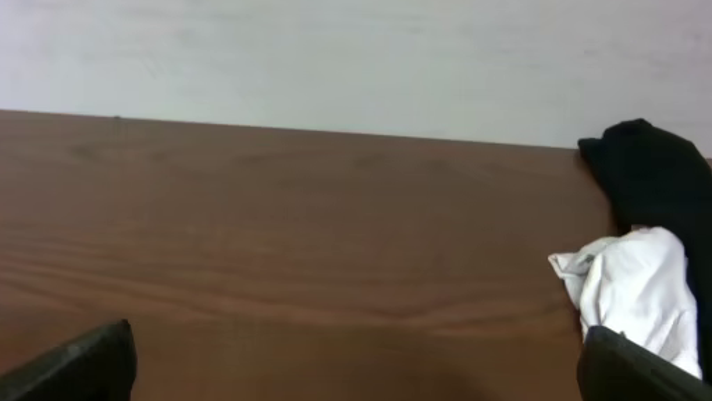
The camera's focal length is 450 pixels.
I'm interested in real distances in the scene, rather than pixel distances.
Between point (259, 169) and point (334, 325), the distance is 24.5 centimetres.
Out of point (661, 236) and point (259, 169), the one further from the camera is point (259, 169).
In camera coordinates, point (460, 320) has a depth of 33.4 centimetres.
